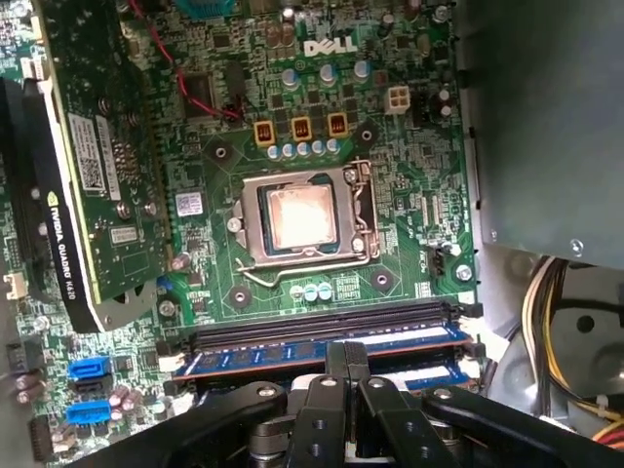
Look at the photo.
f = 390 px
Please report the distance between the lens and the white connector at (397, 95). Use mm. Just the number.

184

How wide is the white connector at (397, 95), so I know how far to open the claw in mm? Just the number.

12

